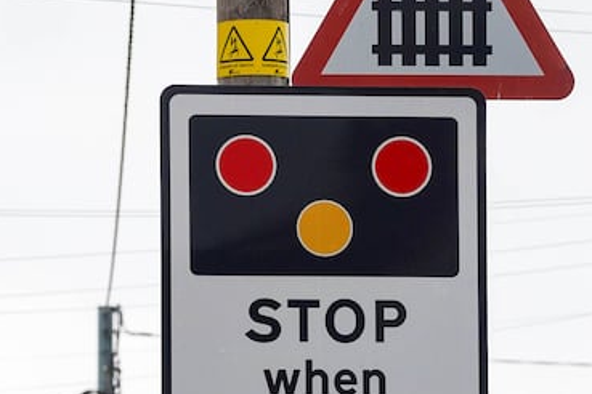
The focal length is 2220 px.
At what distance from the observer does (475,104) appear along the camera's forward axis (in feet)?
16.3

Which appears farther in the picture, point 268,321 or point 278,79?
point 278,79

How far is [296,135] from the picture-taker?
192 inches

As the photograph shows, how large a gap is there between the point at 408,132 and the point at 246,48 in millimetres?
1548

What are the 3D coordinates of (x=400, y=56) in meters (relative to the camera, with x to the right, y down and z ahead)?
(0.26, -0.34, 5.45)

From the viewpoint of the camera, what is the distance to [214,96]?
489 centimetres

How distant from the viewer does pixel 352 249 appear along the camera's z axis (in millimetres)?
4869

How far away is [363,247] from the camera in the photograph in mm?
4868

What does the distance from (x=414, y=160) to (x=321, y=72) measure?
0.63m

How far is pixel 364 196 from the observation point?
16.0ft

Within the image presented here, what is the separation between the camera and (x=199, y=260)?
4.84 m

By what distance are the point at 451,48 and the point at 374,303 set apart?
2.81ft

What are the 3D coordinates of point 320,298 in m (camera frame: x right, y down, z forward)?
(0.05, 0.22, 4.87)

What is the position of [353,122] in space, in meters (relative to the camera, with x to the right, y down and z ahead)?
(0.13, -0.16, 4.90)

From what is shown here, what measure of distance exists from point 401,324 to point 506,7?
1005 mm

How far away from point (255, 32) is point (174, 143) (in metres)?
1.62

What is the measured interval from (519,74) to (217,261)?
102cm

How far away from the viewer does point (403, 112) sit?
4914 mm

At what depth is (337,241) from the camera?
191 inches

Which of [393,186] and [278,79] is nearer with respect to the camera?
[393,186]

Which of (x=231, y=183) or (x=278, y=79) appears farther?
(x=278, y=79)
